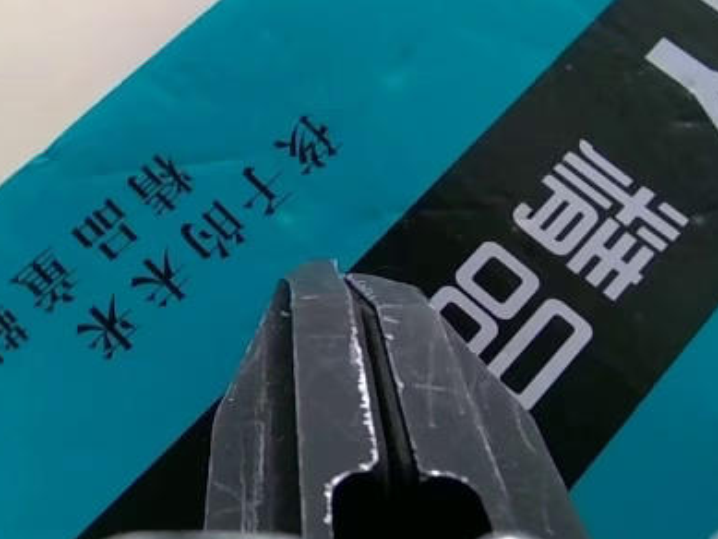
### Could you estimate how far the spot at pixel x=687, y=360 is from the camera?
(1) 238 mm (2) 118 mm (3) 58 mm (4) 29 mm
(2)

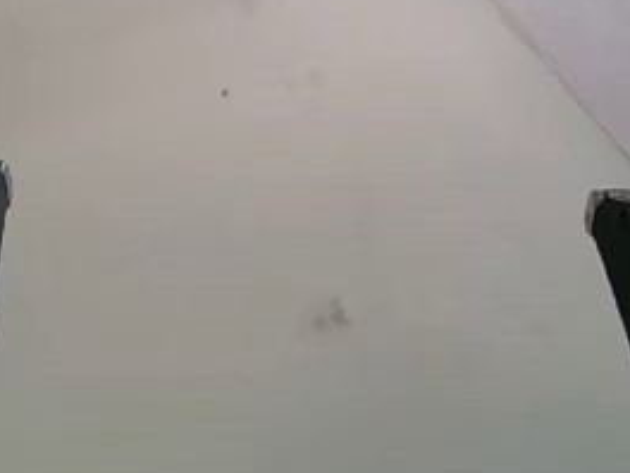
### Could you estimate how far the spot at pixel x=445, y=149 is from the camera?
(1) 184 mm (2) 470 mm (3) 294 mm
(3)

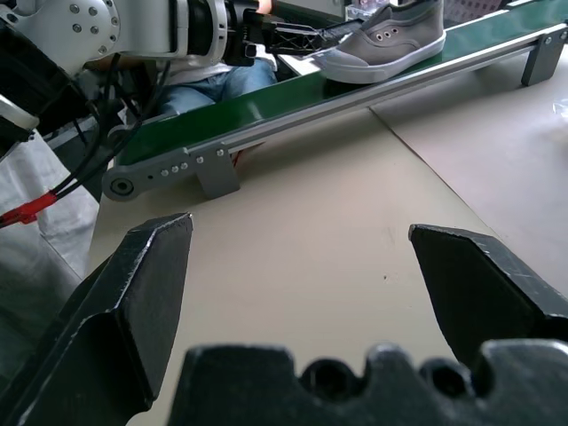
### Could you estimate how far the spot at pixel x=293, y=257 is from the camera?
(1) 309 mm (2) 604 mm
(1)

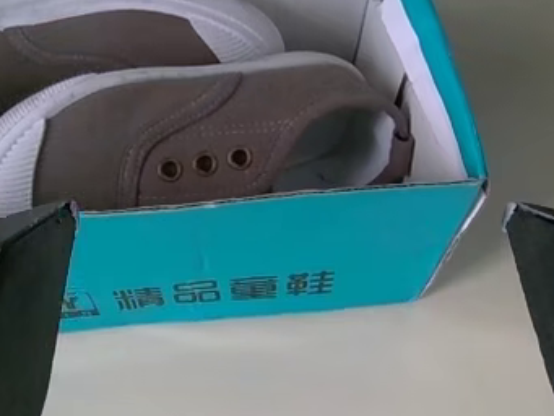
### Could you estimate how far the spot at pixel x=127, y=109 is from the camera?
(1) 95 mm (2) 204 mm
(2)

